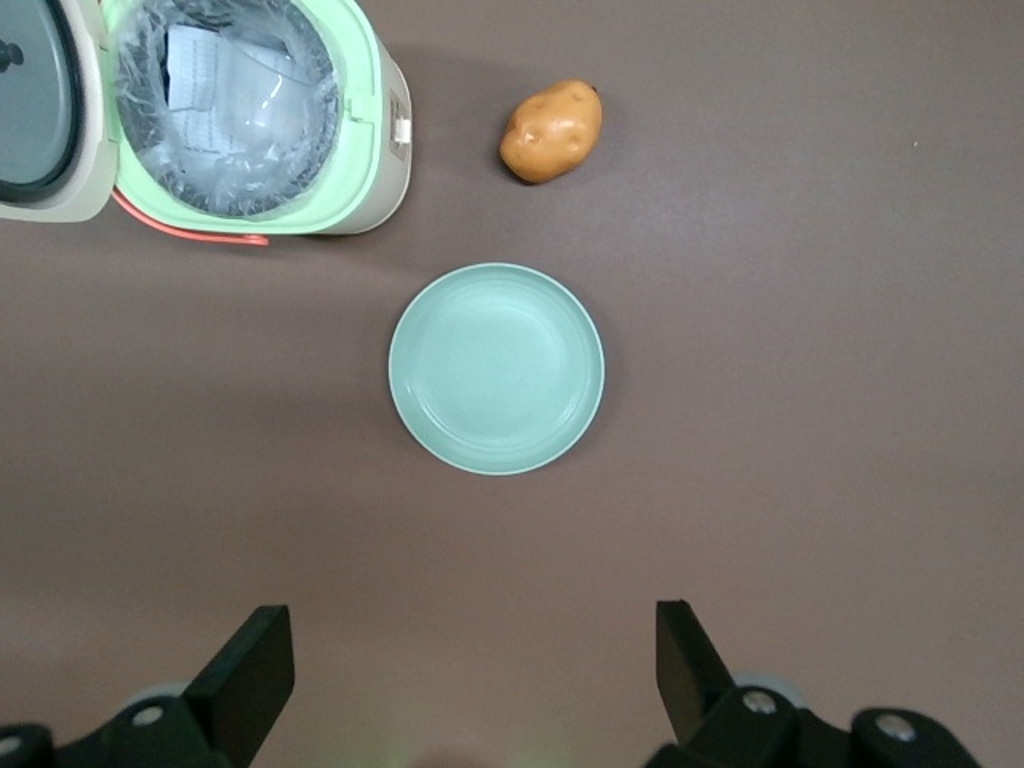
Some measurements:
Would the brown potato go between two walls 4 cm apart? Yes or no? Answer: No
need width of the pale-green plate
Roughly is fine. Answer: 20 cm
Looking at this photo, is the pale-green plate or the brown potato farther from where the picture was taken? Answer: The pale-green plate
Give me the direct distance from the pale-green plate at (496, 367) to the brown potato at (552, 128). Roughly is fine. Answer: 21 cm
